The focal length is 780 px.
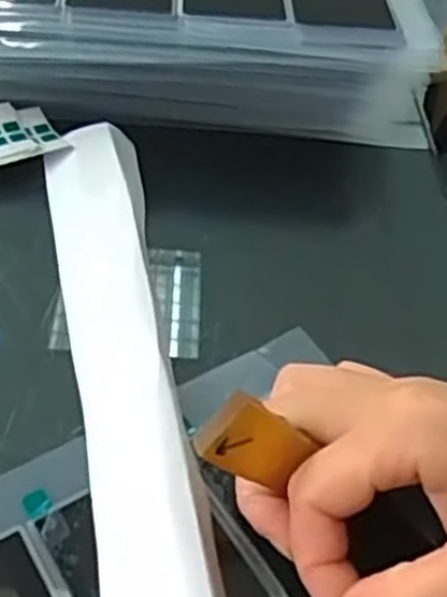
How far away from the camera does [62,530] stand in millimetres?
262

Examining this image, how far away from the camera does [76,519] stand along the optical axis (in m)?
0.27

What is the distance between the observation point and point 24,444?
0.933ft

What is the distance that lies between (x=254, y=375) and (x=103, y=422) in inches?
2.40

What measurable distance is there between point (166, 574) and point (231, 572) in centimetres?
2.5

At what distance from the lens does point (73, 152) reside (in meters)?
0.39

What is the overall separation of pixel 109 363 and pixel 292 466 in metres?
0.10

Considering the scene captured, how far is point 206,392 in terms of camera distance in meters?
0.31

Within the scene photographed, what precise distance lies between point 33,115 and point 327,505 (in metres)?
0.27

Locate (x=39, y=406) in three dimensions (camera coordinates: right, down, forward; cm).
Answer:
(-6.9, 3.9, 29.5)

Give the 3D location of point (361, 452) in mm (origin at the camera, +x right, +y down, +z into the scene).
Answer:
(40, 45, 234)

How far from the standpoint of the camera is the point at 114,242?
13.55 inches

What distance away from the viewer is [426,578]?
0.22m

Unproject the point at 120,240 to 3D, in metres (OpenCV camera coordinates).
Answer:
(-0.045, -0.026, 0.342)

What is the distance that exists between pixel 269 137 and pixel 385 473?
0.779ft

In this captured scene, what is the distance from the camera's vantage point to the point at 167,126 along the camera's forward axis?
16.44 inches

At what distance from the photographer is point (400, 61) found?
0.38 metres

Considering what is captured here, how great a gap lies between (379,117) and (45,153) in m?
0.18
